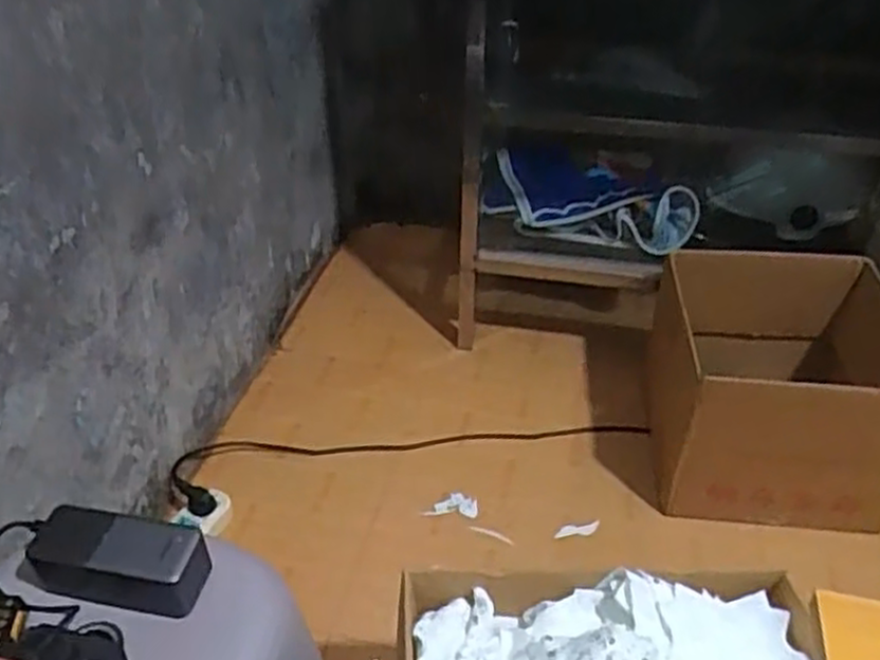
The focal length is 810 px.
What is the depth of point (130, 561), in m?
0.62
